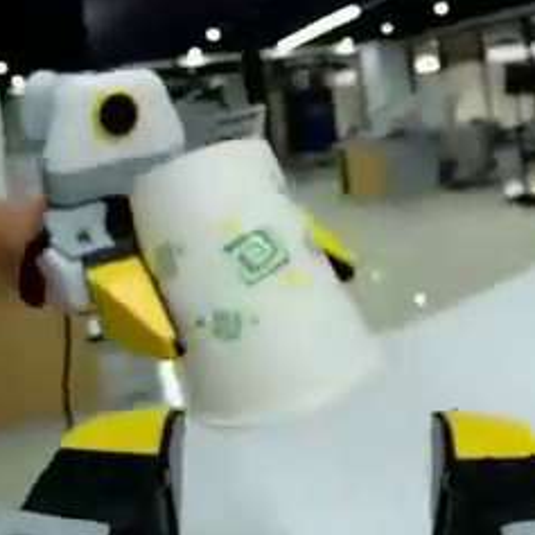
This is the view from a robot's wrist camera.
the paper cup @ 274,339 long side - 8.6 centimetres
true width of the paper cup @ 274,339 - 5.1 centimetres
